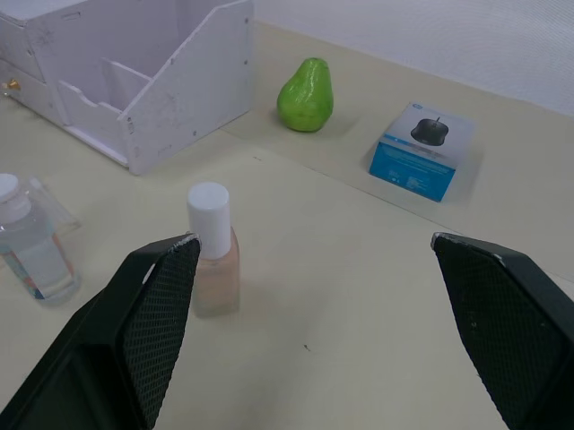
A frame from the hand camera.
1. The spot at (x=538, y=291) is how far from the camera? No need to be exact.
Looks like 7 cm.
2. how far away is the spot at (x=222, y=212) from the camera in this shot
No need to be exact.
19 cm, roughly.
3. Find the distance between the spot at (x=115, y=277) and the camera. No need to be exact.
The depth is 7 cm.
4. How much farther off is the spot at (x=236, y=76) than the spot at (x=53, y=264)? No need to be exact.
19 cm farther.
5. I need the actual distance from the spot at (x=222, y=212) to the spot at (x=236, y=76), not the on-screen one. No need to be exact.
Roughly 27 cm in a straight line.
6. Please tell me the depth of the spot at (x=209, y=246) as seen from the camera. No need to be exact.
The spot at (x=209, y=246) sits about 21 cm away.
